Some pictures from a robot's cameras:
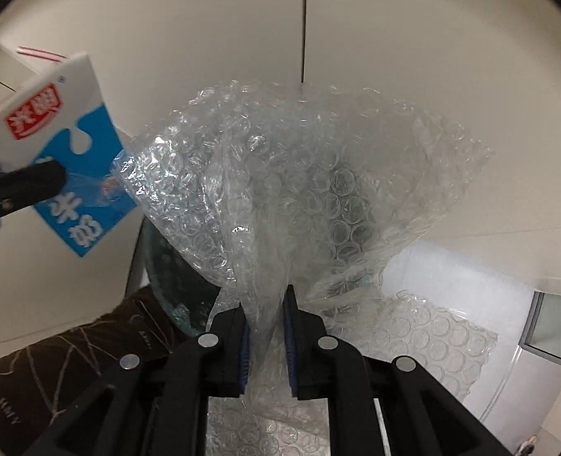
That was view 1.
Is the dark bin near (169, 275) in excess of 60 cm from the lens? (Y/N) N.
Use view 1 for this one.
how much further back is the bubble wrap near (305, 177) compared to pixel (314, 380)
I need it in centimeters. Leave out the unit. 7.3
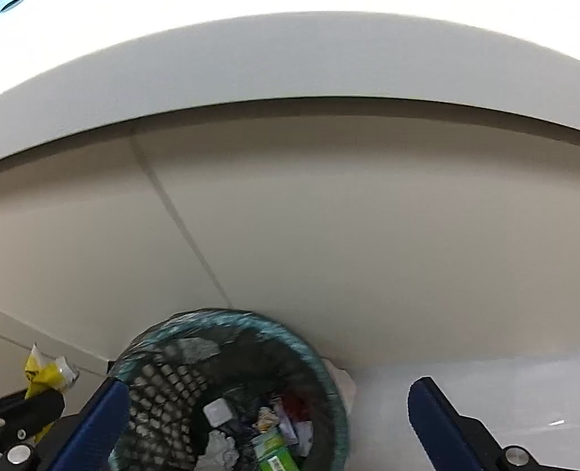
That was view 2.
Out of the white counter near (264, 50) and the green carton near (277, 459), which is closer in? white counter
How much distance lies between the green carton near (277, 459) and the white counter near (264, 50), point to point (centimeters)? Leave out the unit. 50.1
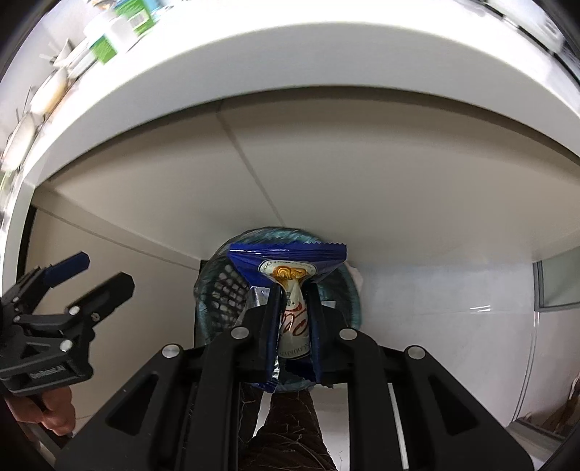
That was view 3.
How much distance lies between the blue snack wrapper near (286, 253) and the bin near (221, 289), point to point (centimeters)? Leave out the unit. 32.9
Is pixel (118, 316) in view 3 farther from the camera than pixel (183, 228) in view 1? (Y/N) Y.
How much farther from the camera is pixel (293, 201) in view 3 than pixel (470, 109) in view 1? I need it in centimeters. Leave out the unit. 13.8
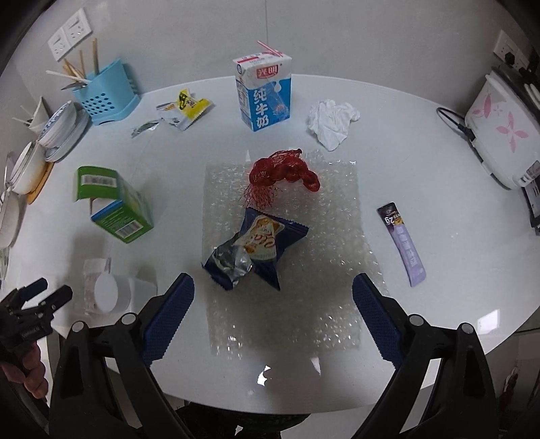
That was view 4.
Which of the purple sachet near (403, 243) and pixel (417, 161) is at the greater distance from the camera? pixel (417, 161)
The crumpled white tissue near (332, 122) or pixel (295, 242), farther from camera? crumpled white tissue near (332, 122)
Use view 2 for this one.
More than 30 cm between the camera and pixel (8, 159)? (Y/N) N.
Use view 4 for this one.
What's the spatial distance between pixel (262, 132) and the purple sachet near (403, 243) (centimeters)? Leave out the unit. 24.0
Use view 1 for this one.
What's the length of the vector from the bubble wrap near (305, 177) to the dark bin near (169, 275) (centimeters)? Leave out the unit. 23.4
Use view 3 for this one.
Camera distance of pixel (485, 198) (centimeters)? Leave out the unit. 19.9
